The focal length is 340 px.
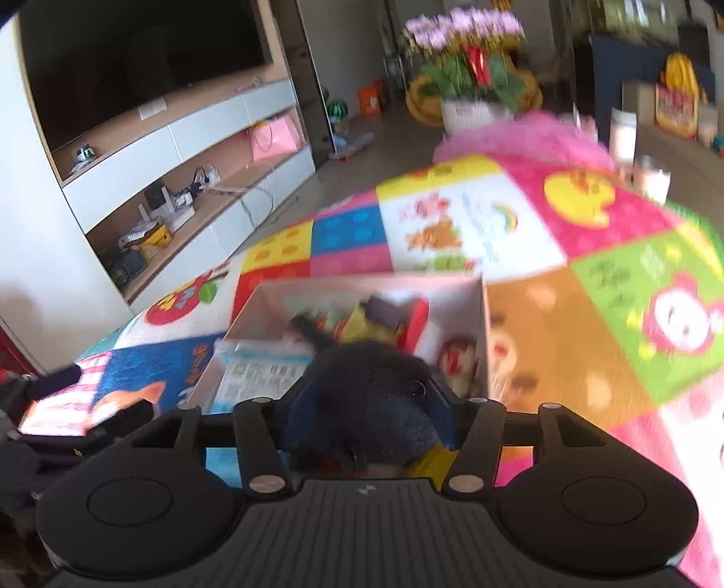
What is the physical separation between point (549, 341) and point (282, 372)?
22.7 cm

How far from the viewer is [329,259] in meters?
0.412

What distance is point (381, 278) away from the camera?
267mm

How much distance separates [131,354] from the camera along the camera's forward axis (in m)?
0.358

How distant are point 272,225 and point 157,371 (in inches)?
61.19

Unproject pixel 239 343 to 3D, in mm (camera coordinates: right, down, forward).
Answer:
(-94, 28, 235)

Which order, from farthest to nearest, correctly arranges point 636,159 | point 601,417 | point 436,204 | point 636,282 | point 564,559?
point 636,159 → point 436,204 → point 636,282 → point 601,417 → point 564,559

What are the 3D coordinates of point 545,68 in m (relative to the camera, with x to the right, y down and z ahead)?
(2.051, -2.727, 2.755)

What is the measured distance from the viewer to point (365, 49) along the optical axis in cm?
375.4

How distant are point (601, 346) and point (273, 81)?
2245 mm

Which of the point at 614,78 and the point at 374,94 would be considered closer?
the point at 614,78

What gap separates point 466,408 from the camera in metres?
0.098

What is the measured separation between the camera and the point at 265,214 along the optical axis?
1.811m

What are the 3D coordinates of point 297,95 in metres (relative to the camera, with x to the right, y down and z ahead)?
(-0.494, -1.497, 2.037)

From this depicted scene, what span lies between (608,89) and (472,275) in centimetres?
206.6

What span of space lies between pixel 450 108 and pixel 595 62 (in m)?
1.299

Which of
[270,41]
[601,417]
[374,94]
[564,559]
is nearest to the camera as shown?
[564,559]

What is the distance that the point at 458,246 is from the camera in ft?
1.280

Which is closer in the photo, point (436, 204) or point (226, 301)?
point (226, 301)

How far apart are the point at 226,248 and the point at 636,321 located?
1.639 metres

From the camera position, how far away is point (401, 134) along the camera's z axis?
2.710 m

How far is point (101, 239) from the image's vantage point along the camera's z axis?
1094 millimetres

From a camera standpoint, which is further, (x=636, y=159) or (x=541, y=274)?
(x=636, y=159)
